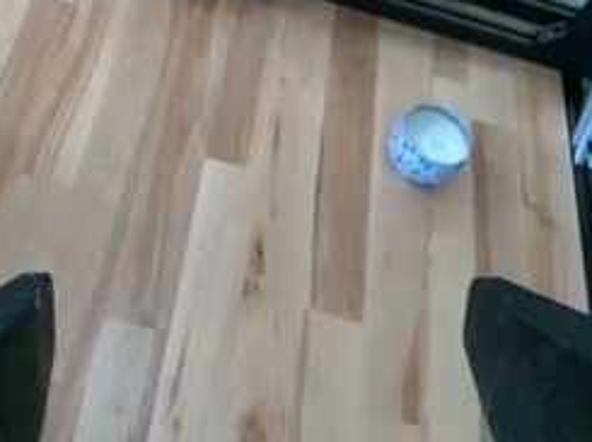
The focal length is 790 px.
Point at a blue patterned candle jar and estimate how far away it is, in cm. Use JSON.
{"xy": [433, 136], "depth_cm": 62.1}
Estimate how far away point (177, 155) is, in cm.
59.7
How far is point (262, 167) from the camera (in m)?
0.610
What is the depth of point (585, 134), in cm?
69.2
